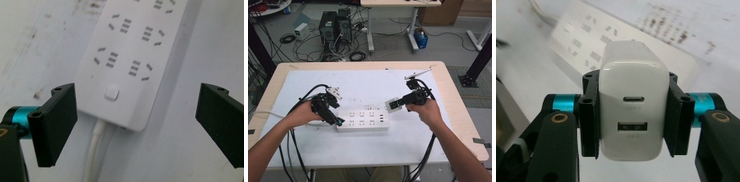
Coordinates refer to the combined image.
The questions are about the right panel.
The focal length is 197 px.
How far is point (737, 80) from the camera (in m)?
0.191
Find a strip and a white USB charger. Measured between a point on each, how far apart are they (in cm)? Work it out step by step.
Strip: pixel (583, 34), depth ≈ 27.4 cm
White USB charger: pixel (633, 83), depth ≈ 8.2 cm
Offset across the image ≈ 7.4 cm
Depth offset = 27.4 − 8.2 = 19.2 cm
Straight-line distance = √(offset across the image² + depth offset²) = √(7.4² + 19.2²) = 20.6 cm
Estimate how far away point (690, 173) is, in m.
0.193
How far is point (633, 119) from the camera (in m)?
0.087
